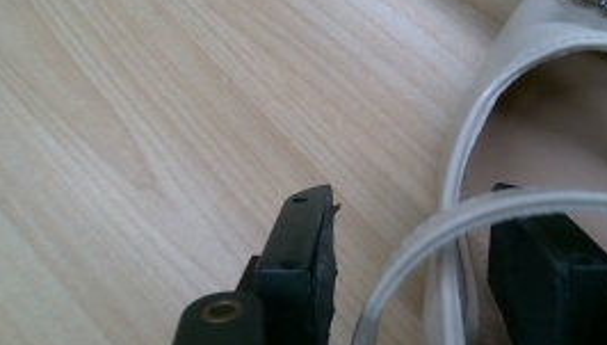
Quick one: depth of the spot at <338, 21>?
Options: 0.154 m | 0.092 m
0.154 m
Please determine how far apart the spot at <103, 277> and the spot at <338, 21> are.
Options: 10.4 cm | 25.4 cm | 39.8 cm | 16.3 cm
10.4 cm
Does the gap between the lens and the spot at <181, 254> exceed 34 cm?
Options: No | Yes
No
